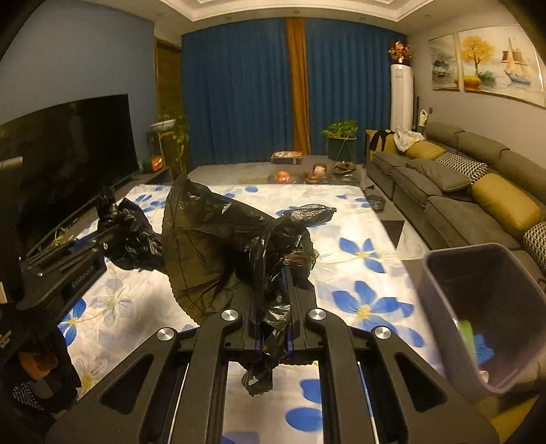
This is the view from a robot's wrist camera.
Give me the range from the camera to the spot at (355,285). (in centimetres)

26.3 centimetres

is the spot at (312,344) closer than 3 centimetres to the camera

No

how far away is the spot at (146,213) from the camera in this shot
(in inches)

19.1 inches

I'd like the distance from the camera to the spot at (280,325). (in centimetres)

7.7 centimetres

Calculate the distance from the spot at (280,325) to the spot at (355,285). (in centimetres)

22.2 centimetres

